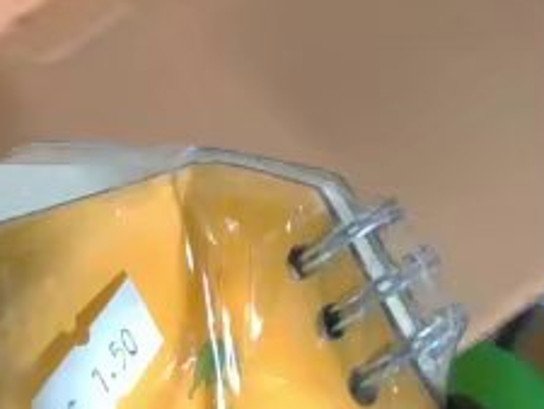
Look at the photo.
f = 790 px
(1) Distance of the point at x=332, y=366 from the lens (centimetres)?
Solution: 8.9 centimetres
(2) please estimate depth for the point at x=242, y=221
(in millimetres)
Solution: 85 millimetres
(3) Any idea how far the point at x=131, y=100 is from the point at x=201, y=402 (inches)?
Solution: 4.7 inches
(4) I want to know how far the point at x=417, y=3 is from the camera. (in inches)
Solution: 7.5 inches
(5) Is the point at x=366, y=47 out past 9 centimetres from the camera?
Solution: yep
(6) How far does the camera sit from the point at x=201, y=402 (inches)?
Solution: 3.5 inches
